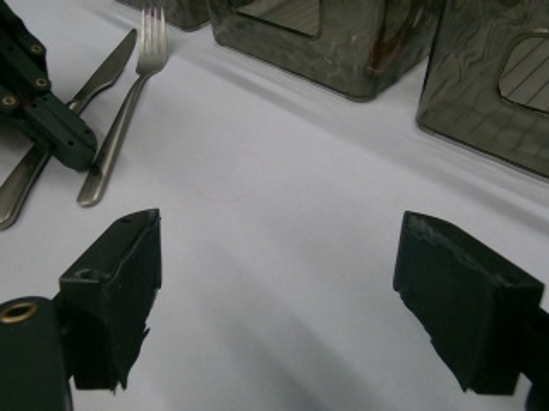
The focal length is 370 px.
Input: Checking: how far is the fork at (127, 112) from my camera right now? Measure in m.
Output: 0.245 metres
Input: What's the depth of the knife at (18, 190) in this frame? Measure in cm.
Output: 20.0 centimetres
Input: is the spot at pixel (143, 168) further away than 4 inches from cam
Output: yep
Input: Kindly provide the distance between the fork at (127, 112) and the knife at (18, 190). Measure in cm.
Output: 8.5 centimetres
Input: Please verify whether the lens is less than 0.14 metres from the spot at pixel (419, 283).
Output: yep
